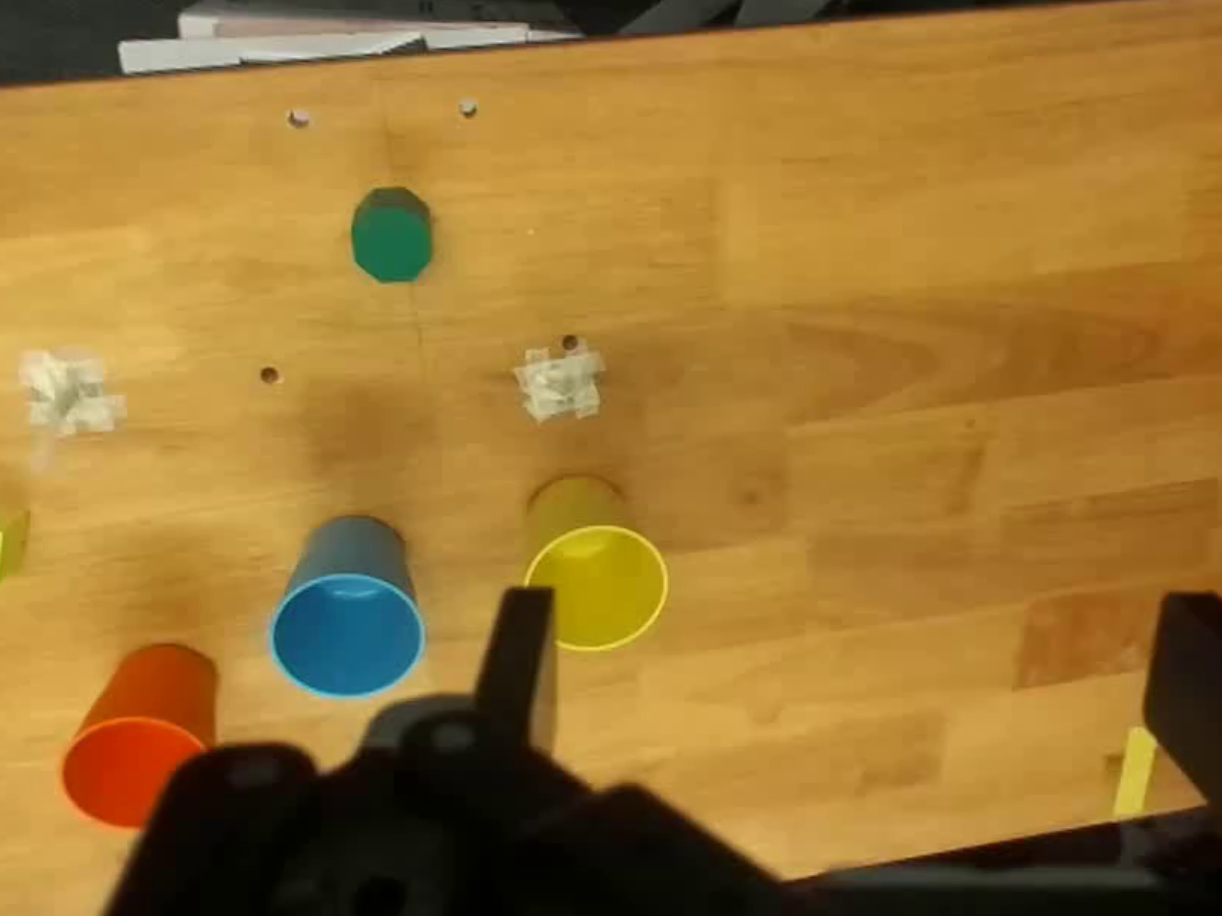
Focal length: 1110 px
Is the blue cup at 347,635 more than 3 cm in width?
Yep
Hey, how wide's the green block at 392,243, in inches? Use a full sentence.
The green block at 392,243 measures 1.5 in across.
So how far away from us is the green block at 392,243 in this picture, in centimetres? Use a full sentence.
The green block at 392,243 sits 52.8 cm from the camera.
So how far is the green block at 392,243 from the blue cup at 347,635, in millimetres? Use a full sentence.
The estimated distance from the blue cup at 347,635 to the green block at 392,243 is 223 mm.
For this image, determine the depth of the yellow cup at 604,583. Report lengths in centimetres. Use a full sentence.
The yellow cup at 604,583 sits 63.3 cm from the camera.
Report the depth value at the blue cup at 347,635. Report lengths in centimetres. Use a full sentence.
The blue cup at 347,635 appears at a camera distance of 62.1 cm.
